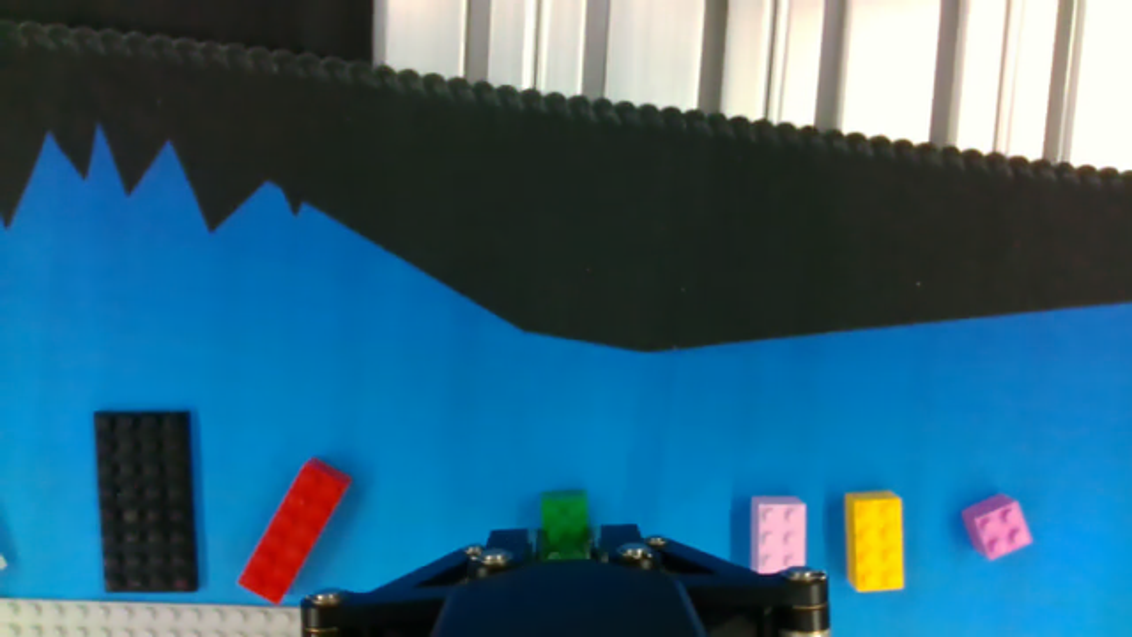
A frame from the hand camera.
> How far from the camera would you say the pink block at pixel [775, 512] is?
Its depth is about 272 mm.
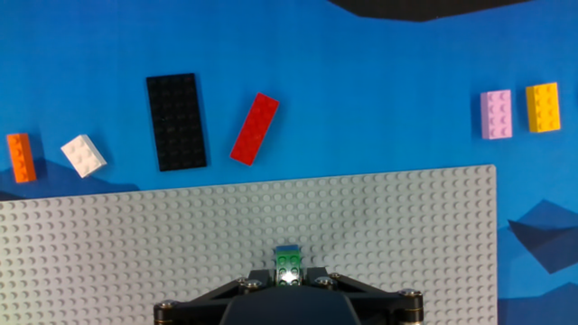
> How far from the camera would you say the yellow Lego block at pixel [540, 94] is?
Its depth is about 278 mm.
